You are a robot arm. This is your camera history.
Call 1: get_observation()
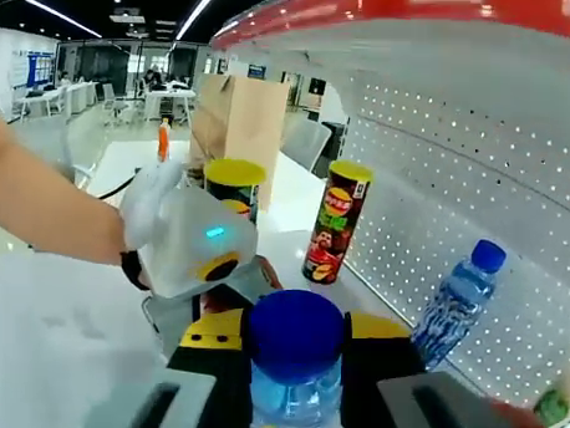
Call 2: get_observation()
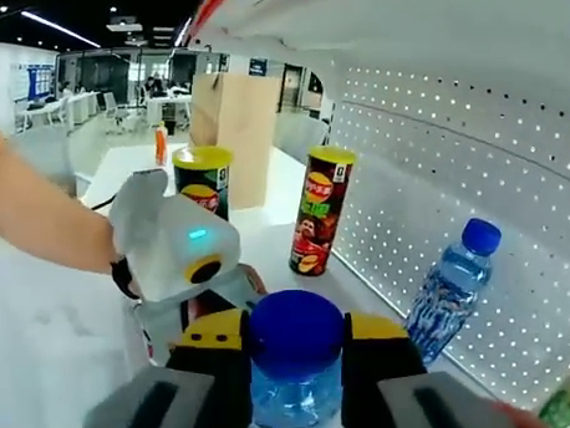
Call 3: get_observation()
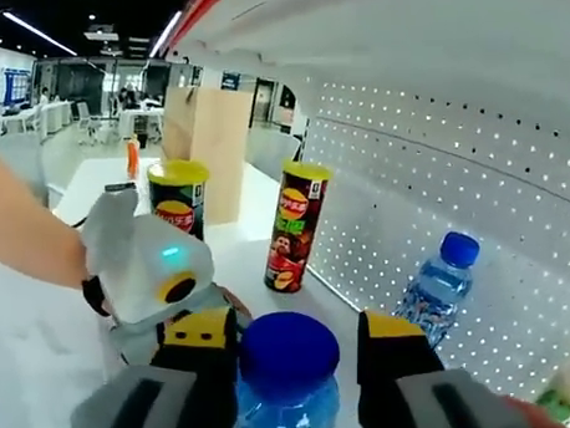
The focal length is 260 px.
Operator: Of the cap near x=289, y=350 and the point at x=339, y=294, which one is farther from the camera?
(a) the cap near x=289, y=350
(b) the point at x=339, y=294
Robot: (b) the point at x=339, y=294
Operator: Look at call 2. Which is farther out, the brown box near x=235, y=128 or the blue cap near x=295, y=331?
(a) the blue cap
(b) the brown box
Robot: (b) the brown box
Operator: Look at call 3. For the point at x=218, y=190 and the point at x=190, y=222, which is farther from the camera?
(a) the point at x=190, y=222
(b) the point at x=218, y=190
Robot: (b) the point at x=218, y=190
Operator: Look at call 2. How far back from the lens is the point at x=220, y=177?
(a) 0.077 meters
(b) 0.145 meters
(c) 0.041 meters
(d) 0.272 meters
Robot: (d) 0.272 meters
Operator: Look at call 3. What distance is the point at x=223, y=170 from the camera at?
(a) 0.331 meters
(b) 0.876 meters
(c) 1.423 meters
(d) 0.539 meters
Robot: (b) 0.876 meters
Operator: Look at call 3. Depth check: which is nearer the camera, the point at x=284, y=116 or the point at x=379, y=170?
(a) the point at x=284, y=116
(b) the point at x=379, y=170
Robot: (b) the point at x=379, y=170
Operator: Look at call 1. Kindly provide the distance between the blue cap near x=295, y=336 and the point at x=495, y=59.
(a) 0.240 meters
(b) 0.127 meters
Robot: (b) 0.127 meters
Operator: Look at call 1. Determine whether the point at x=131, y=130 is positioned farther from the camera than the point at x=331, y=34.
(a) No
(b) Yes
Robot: (b) Yes
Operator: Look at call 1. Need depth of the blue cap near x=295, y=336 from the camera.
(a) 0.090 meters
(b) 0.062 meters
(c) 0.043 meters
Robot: (a) 0.090 meters
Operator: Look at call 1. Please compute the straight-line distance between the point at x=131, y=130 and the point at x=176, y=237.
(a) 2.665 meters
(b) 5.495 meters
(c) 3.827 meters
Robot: (b) 5.495 meters
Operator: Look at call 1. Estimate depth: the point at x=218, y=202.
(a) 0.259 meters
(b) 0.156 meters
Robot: (b) 0.156 meters
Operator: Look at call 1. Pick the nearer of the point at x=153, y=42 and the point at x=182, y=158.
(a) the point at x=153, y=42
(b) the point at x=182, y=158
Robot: (b) the point at x=182, y=158
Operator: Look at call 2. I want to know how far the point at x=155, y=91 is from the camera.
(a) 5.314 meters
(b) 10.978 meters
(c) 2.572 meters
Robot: (a) 5.314 meters
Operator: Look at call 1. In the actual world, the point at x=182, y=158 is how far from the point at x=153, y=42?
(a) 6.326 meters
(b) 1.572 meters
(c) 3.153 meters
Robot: (a) 6.326 meters
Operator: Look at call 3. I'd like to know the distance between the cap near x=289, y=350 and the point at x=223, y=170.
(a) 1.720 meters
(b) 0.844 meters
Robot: (b) 0.844 meters
